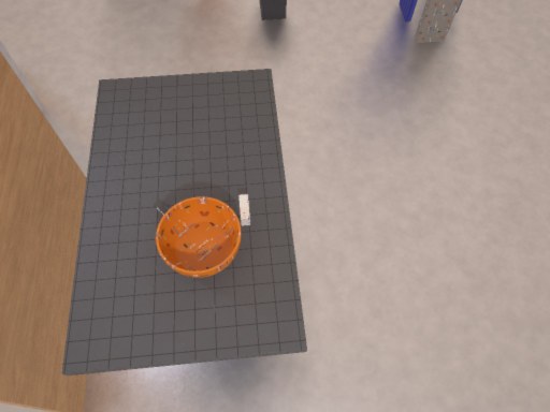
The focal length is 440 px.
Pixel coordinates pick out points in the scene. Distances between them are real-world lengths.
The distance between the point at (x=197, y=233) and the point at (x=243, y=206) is 0.125 m.
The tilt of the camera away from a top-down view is 29 degrees.
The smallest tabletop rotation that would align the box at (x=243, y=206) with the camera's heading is 7 degrees.
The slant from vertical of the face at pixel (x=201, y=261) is 90 degrees.
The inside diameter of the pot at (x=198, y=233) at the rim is 0.174 m.
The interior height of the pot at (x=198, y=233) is 0.071 m.
